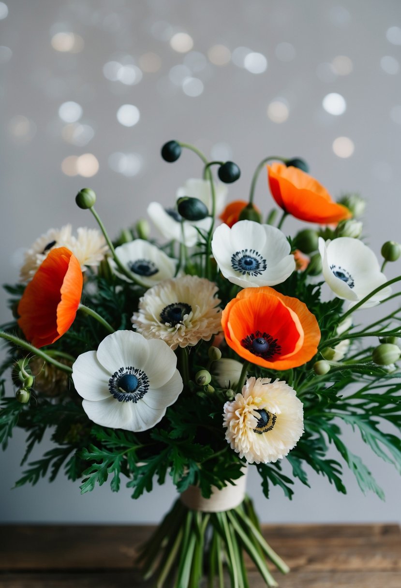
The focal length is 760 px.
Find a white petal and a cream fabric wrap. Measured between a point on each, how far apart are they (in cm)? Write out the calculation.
White petal: pixel (123, 351), depth: about 53.3 cm
Cream fabric wrap: pixel (216, 497), depth: about 62.8 cm
Gap across the image: about 14.5 cm
Depth gap = 62.8 - 53.3 = 9.5 cm
Total distance = sqrt(gap across the image^2 + depth gap^2) = sqrt(14.5^2 + 9.5^2) = 17.3 cm
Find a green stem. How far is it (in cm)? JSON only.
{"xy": [112, 248], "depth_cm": 56.4}
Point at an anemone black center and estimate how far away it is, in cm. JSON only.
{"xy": [128, 384], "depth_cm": 52.4}
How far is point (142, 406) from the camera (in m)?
0.529
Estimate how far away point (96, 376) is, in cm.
53.2
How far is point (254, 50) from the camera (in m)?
0.786
